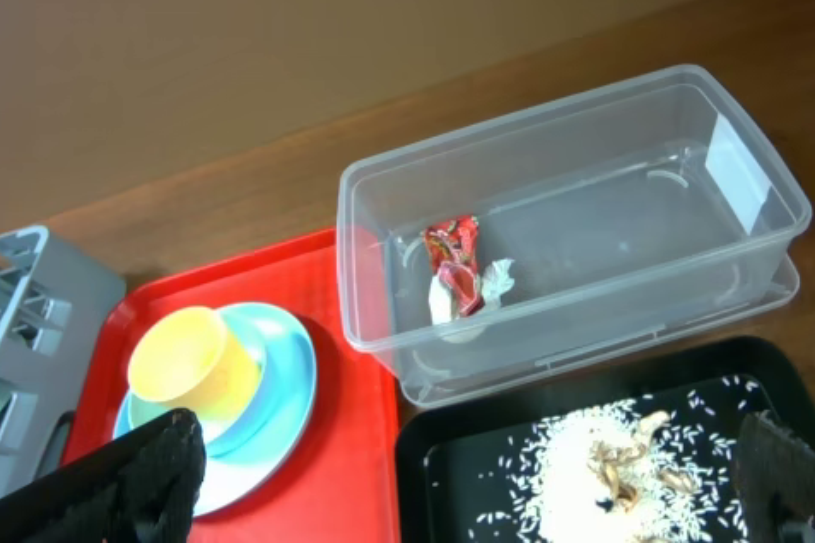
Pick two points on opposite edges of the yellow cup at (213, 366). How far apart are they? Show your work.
True span: about 9.2 cm
Opposite edges: (141, 342), (258, 381)
Span in the image = sqrt((258 - 141)^2 + (381 - 342)^2) = 123 px
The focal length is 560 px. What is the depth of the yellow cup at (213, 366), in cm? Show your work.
Distance from the camera = focal length * true span / span in the image = 560 * 9.2 / 123 = 41.9 cm
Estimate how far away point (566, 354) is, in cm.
42.0
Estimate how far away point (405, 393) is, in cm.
43.5
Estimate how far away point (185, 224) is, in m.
0.639
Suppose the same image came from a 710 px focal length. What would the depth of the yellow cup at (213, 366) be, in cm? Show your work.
Distance from the camera = focal length * true span / span in the image = 710 * 9.2 / 123 = 53.1 cm
